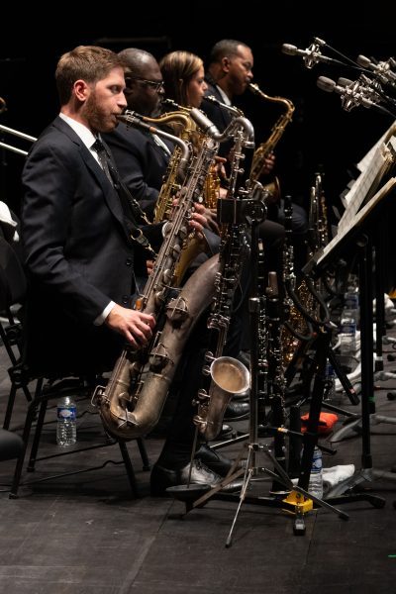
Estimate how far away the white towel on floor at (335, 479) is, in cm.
766.4
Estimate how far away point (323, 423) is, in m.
9.023
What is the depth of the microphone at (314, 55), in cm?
788.7
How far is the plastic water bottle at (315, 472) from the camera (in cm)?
723.4
